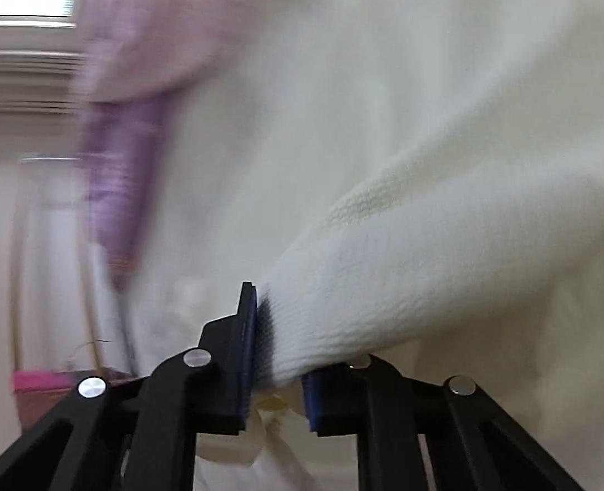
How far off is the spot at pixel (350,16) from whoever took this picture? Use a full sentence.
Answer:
Seen from the camera, the spot at pixel (350,16) lies at a depth of 24.8 centimetres.
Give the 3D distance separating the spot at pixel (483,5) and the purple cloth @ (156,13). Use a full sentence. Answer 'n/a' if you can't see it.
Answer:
A string stretched from the spot at pixel (483,5) to the purple cloth @ (156,13) would measure 48.3 centimetres.
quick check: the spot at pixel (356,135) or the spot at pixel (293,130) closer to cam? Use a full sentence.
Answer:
Of the spot at pixel (356,135) and the spot at pixel (293,130), nearest the camera position is the spot at pixel (356,135).
